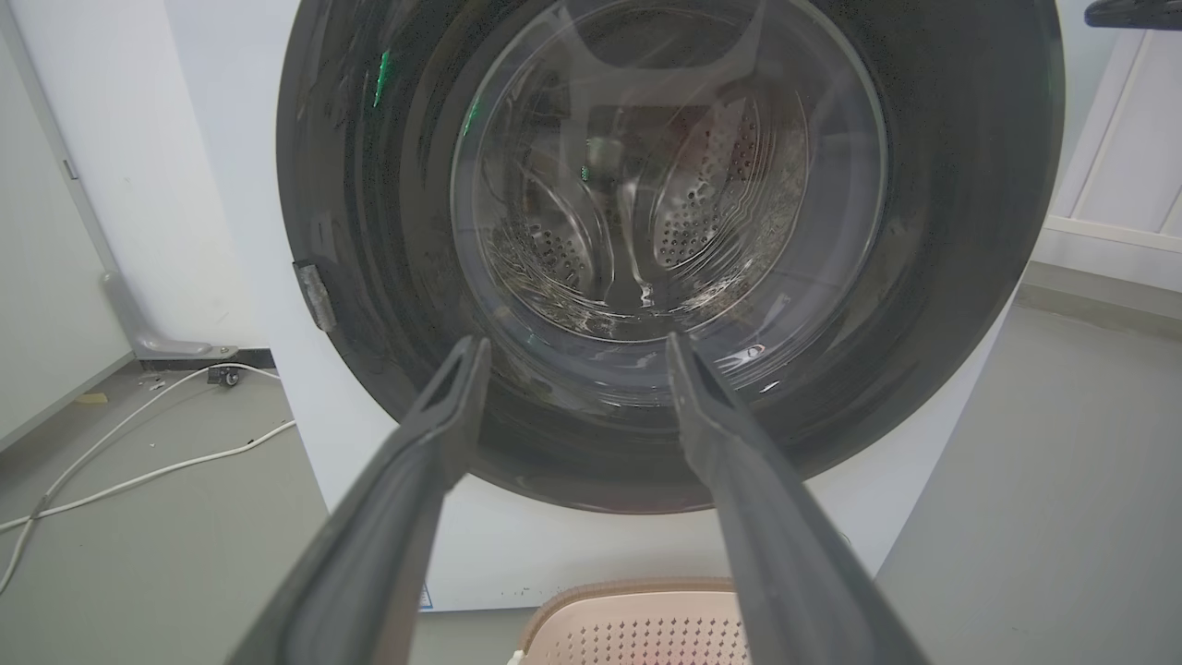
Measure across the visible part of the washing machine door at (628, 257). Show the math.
True span ≈ 49.8 cm
Edge pixels: (293, 257), (1029, 257)
Span in pixels = 1029 − 293 = 736 px
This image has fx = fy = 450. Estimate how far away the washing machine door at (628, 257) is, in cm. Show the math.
Distance from the camera = focal length × true span ÷ span in pixels = 450 × 49.8 ÷ 736 = 30.4 cm
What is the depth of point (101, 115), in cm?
77.3
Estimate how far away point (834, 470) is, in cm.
45.1
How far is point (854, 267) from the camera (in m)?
0.353
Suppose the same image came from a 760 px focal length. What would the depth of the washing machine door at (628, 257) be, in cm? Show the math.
Distance from the camera = focal length × true span ÷ span in pixels = 760 × 49.8 ÷ 736 = 51.4 cm
